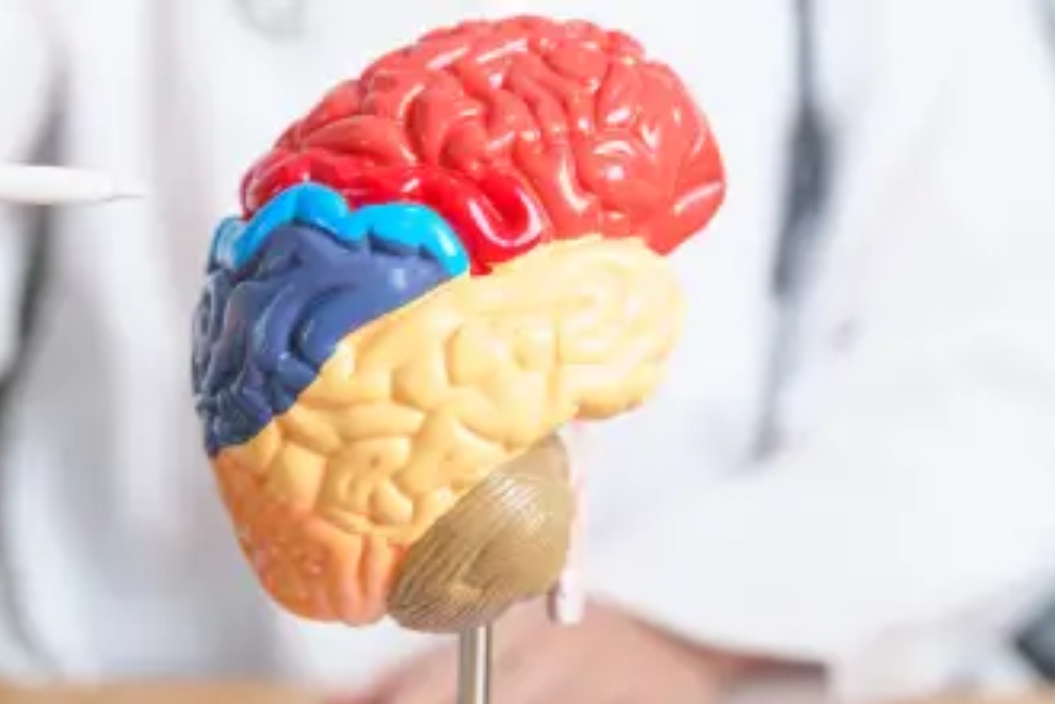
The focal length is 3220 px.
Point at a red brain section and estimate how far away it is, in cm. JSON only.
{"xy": [513, 139], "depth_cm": 75.5}
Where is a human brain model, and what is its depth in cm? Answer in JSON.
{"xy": [442, 318], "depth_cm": 74.1}
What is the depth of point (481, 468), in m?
0.751
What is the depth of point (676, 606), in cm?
103.2
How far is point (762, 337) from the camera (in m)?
1.168
